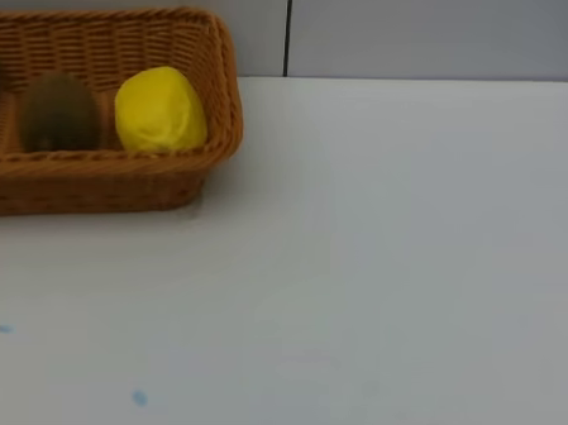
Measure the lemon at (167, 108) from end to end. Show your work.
Physical span ≈ 5.4 cm
Endpoints: (116, 113), (202, 105)
Span in pixels = √((202 - 116)² + (113 - 105)²) = 86 px
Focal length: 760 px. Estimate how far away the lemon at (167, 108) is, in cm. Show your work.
Depth = focal length × physical span / span in pixels = 760 × 5.4 / 86 = 47.7 cm
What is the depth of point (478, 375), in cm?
41.4
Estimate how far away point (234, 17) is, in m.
0.562
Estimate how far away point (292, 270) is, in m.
0.464
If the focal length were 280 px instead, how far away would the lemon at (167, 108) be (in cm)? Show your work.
Depth = focal length × physical span / span in pixels = 280 × 5.4 / 86 = 17.6 cm
